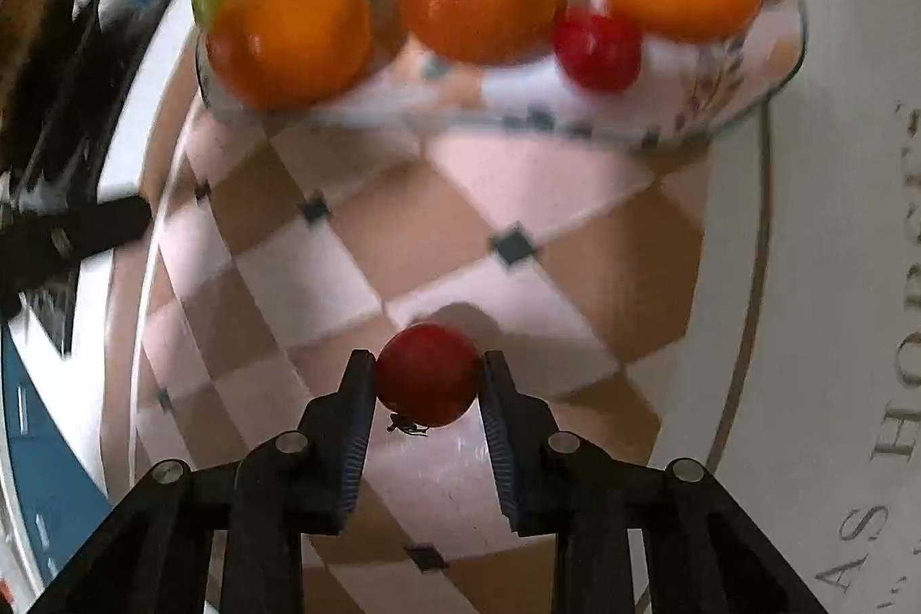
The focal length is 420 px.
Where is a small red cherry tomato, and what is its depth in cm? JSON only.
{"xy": [429, 375], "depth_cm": 11.6}
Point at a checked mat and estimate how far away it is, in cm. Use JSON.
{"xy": [497, 202], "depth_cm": 14.2}
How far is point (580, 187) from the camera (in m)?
0.132
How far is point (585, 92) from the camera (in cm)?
11.6
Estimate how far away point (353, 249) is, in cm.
16.1
